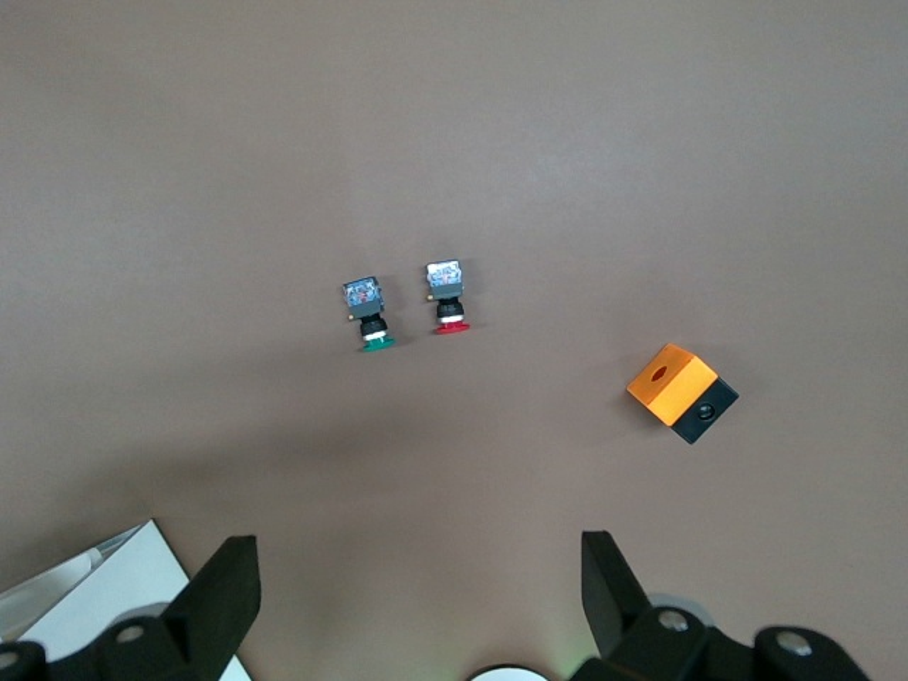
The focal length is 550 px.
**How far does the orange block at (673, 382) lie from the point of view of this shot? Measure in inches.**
Approx. 21.9 inches

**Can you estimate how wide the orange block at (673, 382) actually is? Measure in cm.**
Approx. 7.0 centimeters

